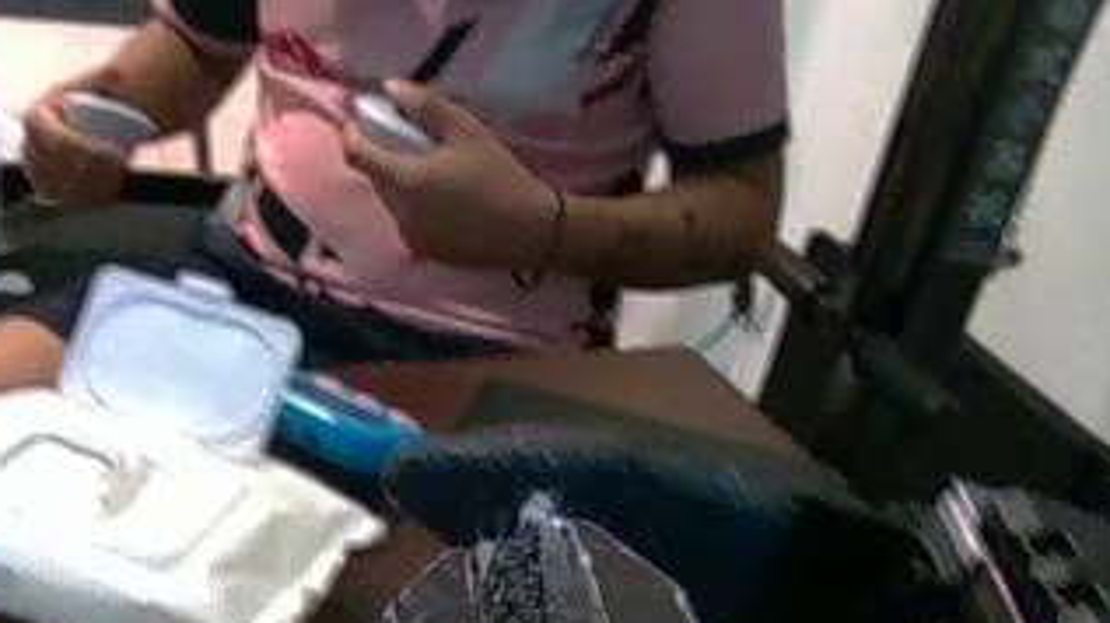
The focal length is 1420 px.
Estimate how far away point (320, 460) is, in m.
0.528
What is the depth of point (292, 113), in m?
0.977
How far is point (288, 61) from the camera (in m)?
0.983
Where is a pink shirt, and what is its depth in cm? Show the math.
Location: (618, 40)
Opposite edges: (257, 59), (782, 48)
Span in the image = √((782 − 257)² + (59 − 48)²) = 525 px
Real span ≈ 35.7 cm
Depth = focal length × real span / span in the image = 1420 × 35.7 / 525 = 96.6 cm
